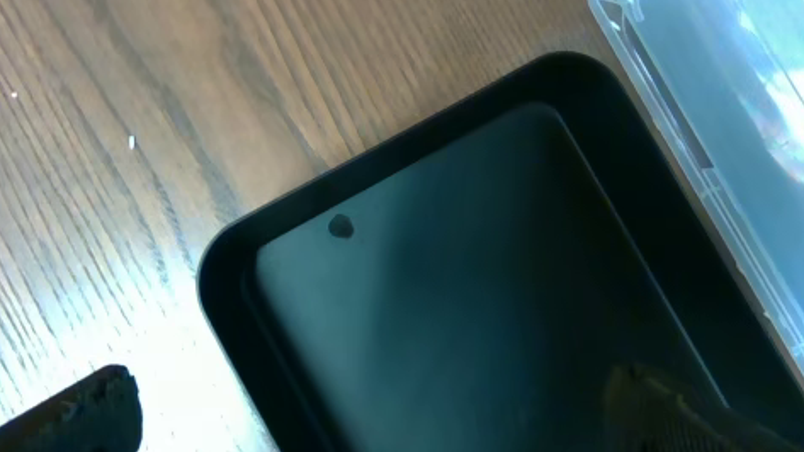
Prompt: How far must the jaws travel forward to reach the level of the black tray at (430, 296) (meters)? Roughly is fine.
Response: about 0.13 m

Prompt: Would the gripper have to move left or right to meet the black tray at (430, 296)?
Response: right

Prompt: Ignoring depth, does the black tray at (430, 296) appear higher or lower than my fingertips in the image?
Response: higher

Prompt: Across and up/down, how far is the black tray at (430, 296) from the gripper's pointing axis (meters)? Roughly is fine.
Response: right: 0.03 m / down: 0.08 m

